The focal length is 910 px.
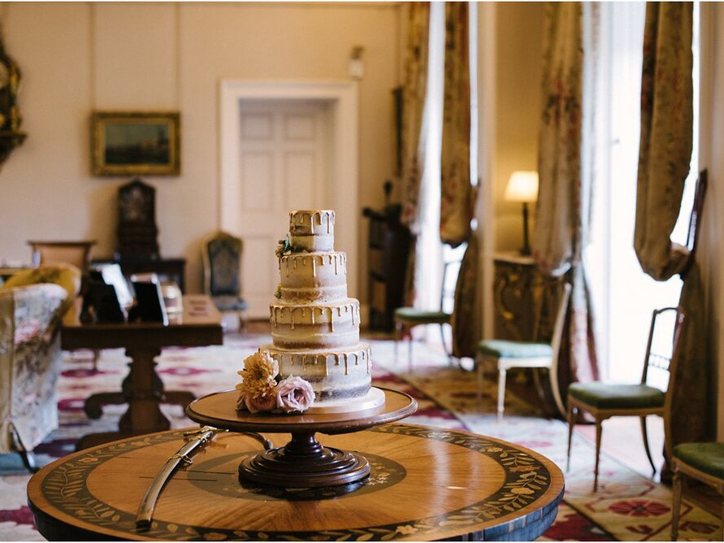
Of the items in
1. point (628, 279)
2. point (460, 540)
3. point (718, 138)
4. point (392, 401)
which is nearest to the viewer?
point (460, 540)

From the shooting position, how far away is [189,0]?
9.99 meters

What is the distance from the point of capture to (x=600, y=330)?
567 centimetres

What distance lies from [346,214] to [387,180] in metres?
0.63

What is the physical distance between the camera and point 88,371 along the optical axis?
25.0ft

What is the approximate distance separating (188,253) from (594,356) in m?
5.74

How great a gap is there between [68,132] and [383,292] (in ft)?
12.6

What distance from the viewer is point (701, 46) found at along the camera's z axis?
13.4 ft

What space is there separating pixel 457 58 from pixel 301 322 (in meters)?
5.99

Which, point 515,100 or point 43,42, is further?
point 43,42

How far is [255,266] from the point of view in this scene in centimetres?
1083

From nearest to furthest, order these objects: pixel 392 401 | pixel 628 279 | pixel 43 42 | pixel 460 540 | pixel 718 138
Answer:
pixel 460 540
pixel 392 401
pixel 718 138
pixel 628 279
pixel 43 42

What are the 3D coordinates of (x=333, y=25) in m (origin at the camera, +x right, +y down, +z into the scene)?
(-0.32, -2.78, 10.29)

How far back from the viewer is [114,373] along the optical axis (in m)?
7.50

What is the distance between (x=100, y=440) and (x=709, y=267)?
3240 mm

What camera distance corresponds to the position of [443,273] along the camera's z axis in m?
8.68

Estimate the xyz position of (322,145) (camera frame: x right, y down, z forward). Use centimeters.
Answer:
(-47, -152, 1092)

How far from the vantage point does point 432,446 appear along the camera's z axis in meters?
2.26

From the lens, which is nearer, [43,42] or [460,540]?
[460,540]

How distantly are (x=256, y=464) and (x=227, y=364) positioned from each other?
5914 mm

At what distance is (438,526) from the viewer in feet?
5.52

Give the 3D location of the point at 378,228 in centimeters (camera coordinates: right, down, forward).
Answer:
(18, -47, 999)

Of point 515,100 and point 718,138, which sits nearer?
point 718,138
